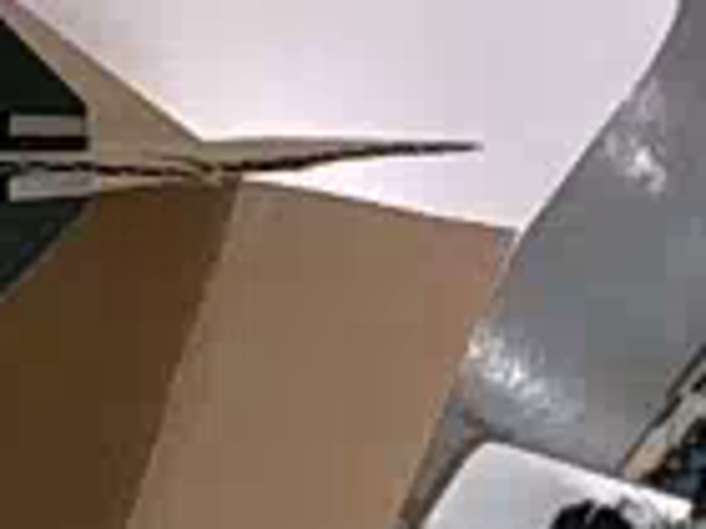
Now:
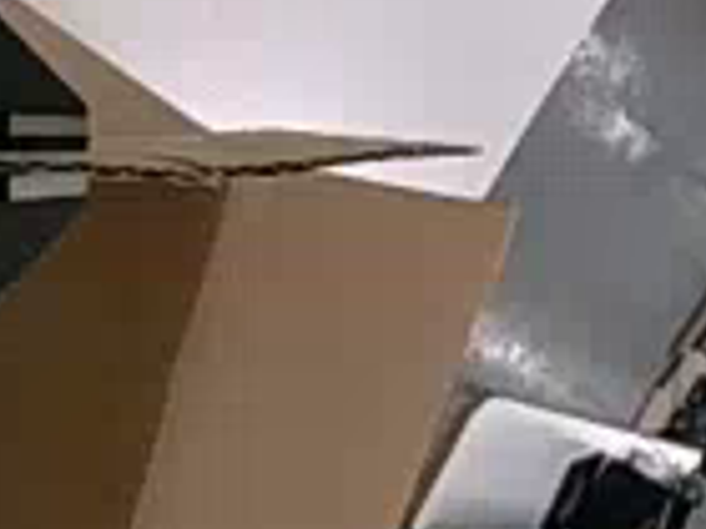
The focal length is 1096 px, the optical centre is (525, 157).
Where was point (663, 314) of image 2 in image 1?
[664, 356]
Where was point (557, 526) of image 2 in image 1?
out of view
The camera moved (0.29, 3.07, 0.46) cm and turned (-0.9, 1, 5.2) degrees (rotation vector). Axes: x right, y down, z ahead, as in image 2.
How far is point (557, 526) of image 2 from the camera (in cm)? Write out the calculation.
Same point in image 1: out of view, so can't triangulate
Estimated depth ≈ 147.9 cm
